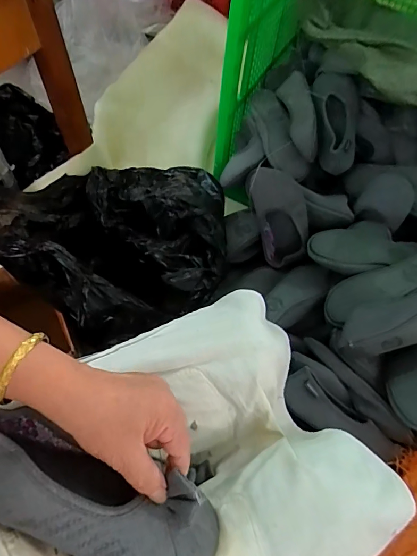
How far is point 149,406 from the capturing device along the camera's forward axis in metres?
0.301

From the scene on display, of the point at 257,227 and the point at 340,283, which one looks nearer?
the point at 340,283

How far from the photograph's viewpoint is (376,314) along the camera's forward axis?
2.188 feet

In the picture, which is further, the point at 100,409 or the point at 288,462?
the point at 288,462

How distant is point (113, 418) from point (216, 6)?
4.887 ft

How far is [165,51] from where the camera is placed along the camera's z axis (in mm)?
1306

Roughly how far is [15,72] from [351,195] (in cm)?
90.6

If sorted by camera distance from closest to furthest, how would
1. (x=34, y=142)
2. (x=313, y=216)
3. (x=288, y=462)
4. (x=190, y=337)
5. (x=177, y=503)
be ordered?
(x=177, y=503) → (x=288, y=462) → (x=190, y=337) → (x=313, y=216) → (x=34, y=142)

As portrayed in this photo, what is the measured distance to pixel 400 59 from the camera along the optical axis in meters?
0.764

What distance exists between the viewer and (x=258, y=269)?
0.840 m

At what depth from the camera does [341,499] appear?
0.349 meters

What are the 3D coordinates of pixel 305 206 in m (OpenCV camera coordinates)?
(0.192, -0.142, 0.776)

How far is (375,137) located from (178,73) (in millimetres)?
771

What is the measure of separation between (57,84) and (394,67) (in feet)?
2.142

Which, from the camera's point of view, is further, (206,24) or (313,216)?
(206,24)

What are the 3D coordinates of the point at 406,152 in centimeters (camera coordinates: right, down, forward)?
(41.7, -26.6, 82.7)

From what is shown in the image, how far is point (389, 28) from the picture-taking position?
3.285 ft

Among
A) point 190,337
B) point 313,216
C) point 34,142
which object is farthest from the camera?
point 34,142

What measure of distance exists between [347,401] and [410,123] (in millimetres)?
594

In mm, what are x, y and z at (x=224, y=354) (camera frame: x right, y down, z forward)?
(17, 80, 411)

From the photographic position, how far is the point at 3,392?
286mm

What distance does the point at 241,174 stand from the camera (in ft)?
2.738

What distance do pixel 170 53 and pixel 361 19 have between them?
62.9 centimetres
